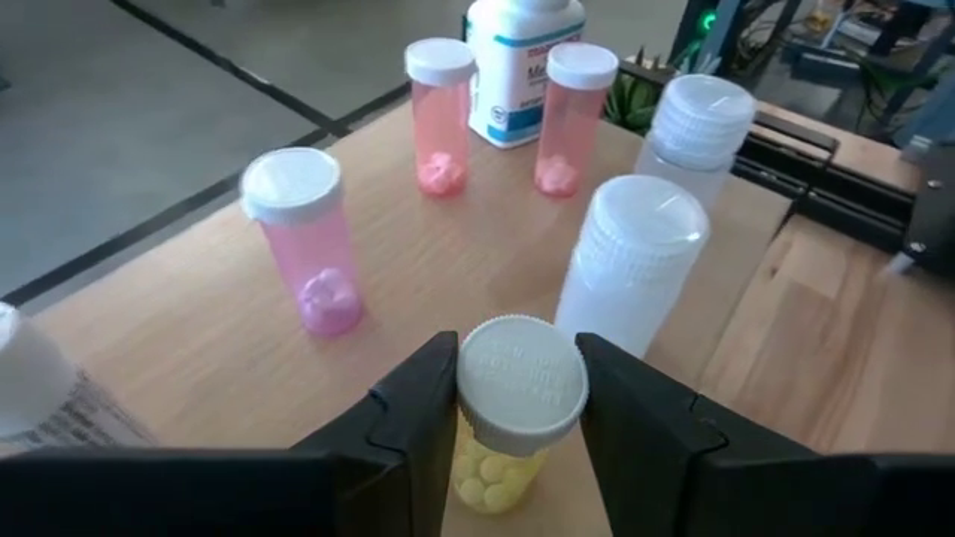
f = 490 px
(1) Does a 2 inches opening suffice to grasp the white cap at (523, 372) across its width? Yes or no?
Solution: yes
